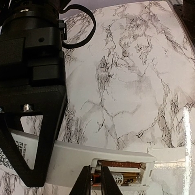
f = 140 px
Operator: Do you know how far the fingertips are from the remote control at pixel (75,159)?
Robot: 0.7 in
